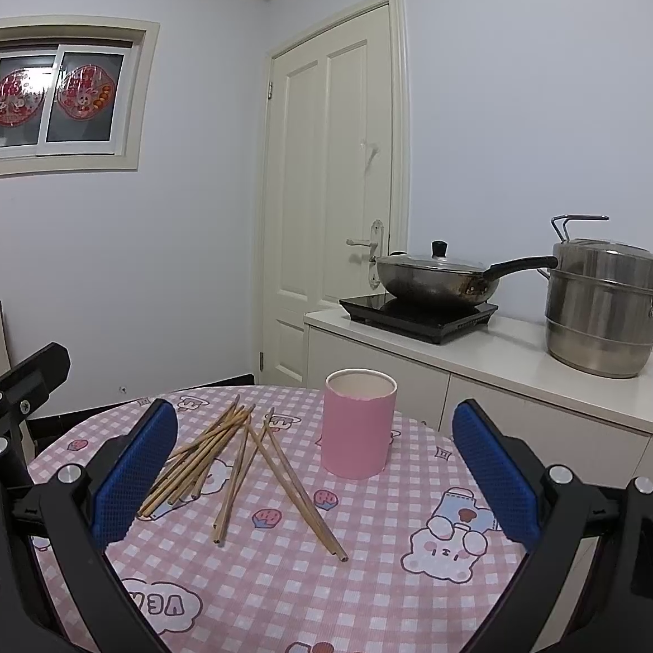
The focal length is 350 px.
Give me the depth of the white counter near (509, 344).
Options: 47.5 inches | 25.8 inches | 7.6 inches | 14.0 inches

25.8 inches

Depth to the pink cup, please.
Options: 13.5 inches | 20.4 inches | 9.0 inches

13.5 inches

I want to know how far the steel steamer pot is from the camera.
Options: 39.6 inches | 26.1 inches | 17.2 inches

17.2 inches

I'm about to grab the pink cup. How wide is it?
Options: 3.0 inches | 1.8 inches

3.0 inches

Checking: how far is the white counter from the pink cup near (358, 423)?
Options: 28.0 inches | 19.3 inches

19.3 inches

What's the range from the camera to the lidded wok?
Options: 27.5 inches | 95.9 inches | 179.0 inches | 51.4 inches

27.5 inches

